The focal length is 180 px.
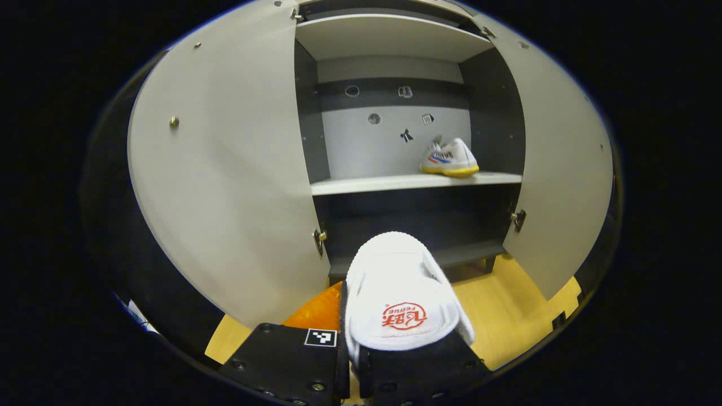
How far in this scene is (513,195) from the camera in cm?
29.5

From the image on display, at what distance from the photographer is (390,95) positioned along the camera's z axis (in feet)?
1.22

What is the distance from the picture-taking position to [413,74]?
336 mm

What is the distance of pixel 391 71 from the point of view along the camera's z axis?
0.34 metres

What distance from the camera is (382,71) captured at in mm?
337

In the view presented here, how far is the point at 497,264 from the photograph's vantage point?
15.27 inches

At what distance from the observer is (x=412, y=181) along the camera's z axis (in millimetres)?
251

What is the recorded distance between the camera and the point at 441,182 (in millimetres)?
247

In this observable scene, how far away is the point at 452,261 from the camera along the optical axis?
32.4cm
